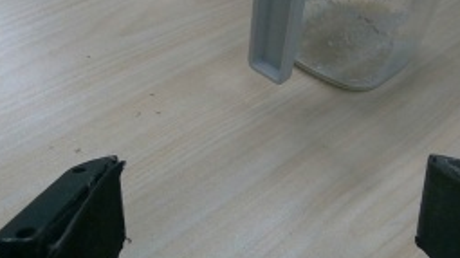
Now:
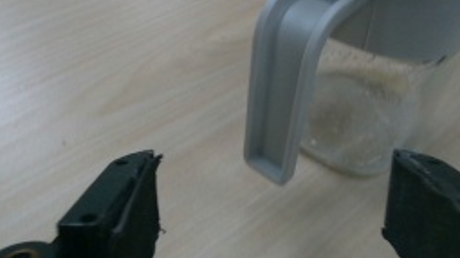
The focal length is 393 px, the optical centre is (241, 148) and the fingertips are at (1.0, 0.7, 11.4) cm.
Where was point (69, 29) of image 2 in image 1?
out of view
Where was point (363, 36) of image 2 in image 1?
out of view
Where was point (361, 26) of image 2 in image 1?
out of view
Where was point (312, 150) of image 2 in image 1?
[311, 68]
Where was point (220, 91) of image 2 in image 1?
[231, 19]
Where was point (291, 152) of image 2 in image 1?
[288, 54]
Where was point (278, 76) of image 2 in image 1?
out of view
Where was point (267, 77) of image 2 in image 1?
out of view
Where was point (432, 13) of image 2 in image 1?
out of view
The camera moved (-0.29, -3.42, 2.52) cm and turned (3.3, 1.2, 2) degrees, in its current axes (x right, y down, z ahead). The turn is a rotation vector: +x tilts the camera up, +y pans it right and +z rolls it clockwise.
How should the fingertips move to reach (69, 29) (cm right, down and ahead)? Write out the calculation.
In image 1: out of view, so can't triangulate
Depth ~ 27.6 cm
Right of the camera = (x - centre x) * depth / focal length = (69 - 241) * 27.6 / 393 = -12.1 cm
Down from the camera = (y - centre y) * depth / focal length = (29 - 148) * 27.6 / 393 = -8.4 cm
From the fingertips = (right, down, depth) - fingertips = (-12.1, -8.4, 27.6) - (1.0, 0.7, 11.4) = (-13.1, -9.1, 16.2) cm
If I closed now, would that point be between the fingertips? no
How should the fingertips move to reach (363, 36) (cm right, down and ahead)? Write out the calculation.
In image 1: out of view, so can't triangulate
Depth ~ 13.0 cm
Right of the camera = (x - centre x) * depth / focal length = (363 - 241) * 13.0 / 393 = 4.0 cm
Down from the camera = (y - centre y) * depth / focal length = (36 - 148) * 13.0 / 393 = -3.7 cm
From the fingertips = (right, down, depth) - fingertips = (4.0, -3.7, 13.0) - (1.0, 0.7, 11.4) = (3.0, -4.4, 1.6) cm
If I closed now, would that point be between the fingertips? no
